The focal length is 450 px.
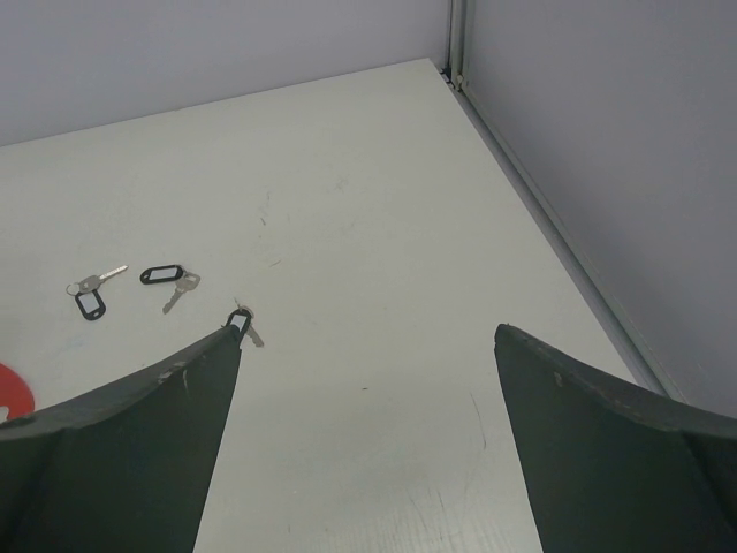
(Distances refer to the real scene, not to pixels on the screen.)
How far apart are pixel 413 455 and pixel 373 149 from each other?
0.385 metres

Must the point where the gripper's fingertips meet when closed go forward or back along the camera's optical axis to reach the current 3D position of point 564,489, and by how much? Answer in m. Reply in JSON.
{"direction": "back", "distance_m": 0.052}

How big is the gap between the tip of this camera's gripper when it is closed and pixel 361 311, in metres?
0.287

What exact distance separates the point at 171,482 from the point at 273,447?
284 mm

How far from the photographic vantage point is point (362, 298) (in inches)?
17.47

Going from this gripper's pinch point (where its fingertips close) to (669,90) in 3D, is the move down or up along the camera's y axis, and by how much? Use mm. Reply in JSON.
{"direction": "up", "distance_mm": 167}

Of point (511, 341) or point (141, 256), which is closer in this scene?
point (511, 341)

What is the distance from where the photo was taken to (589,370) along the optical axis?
103 mm

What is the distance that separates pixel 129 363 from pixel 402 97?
490mm

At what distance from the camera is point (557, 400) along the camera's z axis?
0.101 meters

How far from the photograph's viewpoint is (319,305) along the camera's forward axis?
44.4 cm

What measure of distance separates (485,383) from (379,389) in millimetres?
90

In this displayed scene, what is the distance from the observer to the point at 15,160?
63.7 cm

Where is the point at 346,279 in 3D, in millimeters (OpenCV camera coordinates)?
(-24, -3, 460)

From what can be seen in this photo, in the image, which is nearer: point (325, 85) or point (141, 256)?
point (141, 256)

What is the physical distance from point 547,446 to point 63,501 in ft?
0.318

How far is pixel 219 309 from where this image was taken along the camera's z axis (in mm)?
452

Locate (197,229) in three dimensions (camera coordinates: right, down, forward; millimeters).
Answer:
(-201, -61, 522)

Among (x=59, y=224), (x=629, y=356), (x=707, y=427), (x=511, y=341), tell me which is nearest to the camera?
(x=707, y=427)

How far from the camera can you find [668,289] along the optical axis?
1.295ft

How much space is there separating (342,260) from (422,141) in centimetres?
21.4

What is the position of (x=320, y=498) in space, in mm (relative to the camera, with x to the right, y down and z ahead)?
(-37, 164, 340)

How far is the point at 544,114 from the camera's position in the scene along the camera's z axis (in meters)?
0.526

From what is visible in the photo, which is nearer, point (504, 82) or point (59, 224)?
point (59, 224)

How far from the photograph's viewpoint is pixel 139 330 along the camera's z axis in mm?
447

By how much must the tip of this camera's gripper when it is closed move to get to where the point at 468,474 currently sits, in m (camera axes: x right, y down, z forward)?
(0.076, 0.128, 0.191)

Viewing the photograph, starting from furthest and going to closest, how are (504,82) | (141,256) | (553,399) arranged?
(504,82) → (141,256) → (553,399)
